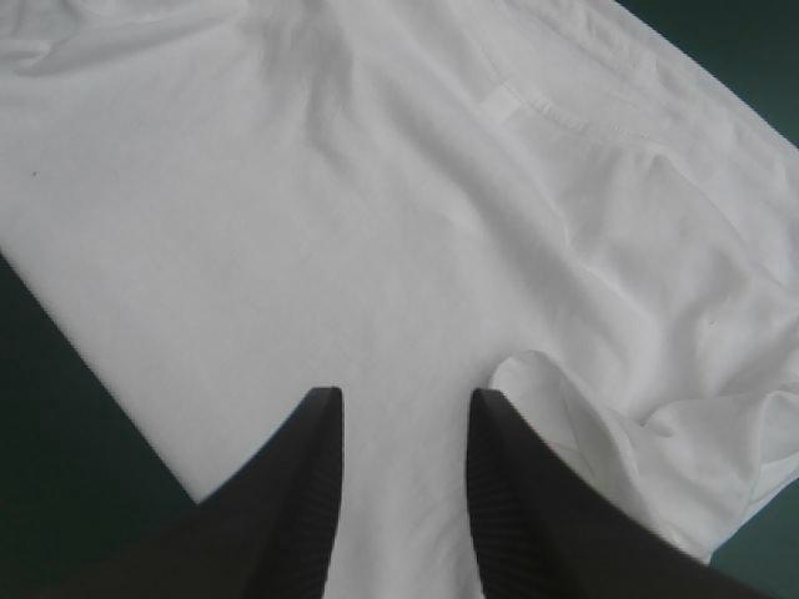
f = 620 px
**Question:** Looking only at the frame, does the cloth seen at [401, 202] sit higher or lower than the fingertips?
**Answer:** The cloth seen at [401, 202] is higher in the frame.

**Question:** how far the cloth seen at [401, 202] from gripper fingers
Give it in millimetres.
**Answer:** Distance from the claw tips to the cloth seen at [401, 202] is estimated at 192 mm.

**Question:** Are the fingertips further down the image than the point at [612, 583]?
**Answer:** No.

